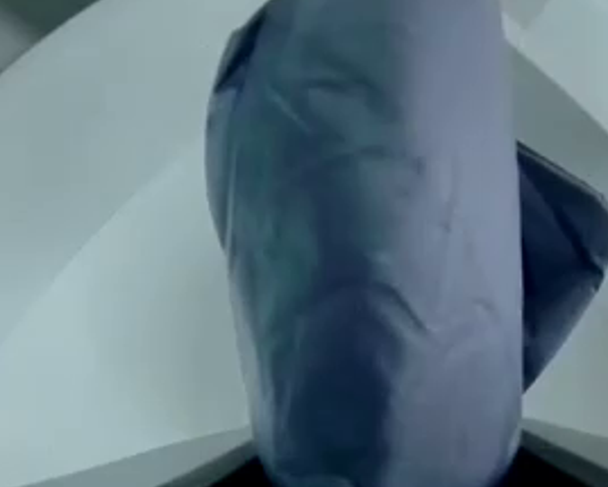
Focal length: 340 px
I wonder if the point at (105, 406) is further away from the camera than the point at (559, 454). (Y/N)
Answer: Y
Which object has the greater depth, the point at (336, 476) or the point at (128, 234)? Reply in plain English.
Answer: The point at (128, 234) is further.
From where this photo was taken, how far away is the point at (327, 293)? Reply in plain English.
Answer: Estimated at 6 centimeters.
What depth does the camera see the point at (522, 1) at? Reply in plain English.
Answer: The depth is 67 centimeters.
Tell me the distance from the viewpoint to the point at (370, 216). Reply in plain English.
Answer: About 6 centimeters.
